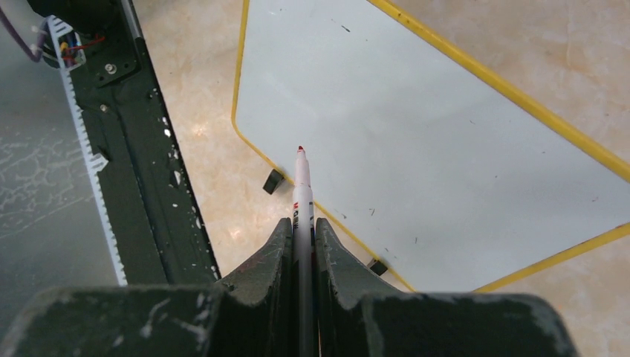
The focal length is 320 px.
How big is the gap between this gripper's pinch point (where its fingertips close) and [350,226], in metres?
0.201

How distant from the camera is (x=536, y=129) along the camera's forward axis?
18.5cm

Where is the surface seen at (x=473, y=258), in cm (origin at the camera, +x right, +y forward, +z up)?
(12.9, 25.9, -6.3)

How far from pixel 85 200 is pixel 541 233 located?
0.502 metres

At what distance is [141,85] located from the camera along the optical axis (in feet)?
1.411

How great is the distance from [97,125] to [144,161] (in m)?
0.088

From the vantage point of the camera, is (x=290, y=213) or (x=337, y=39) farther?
(x=290, y=213)

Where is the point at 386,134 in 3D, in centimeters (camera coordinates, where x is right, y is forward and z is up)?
(5.6, 25.4, 3.7)

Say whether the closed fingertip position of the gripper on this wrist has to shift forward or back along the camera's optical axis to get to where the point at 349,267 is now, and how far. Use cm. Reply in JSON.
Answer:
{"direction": "back", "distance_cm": 6.1}

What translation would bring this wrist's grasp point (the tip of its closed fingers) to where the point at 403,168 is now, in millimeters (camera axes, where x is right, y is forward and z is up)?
(76, 111, 30)

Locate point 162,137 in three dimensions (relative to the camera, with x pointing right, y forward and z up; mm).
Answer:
(-200, 417, 57)

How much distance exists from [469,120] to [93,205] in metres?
0.452

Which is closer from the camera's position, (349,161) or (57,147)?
(349,161)

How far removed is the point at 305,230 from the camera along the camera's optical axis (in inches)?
4.86

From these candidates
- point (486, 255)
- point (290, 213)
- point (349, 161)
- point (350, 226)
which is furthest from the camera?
point (290, 213)

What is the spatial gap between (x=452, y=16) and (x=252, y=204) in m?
0.319

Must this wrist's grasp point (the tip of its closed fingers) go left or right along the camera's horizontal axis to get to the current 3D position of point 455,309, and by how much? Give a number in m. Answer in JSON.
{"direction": "right", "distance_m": 0.018}

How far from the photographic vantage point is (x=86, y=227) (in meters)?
0.419

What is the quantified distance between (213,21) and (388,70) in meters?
0.301

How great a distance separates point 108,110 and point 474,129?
17.52 inches

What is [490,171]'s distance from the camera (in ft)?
0.705

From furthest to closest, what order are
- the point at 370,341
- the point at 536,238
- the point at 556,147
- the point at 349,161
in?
the point at 349,161, the point at 536,238, the point at 556,147, the point at 370,341

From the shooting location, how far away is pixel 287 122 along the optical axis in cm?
32.1

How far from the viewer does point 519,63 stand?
0.349 meters

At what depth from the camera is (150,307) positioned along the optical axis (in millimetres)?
32

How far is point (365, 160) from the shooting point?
0.281 m

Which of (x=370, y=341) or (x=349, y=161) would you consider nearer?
(x=370, y=341)
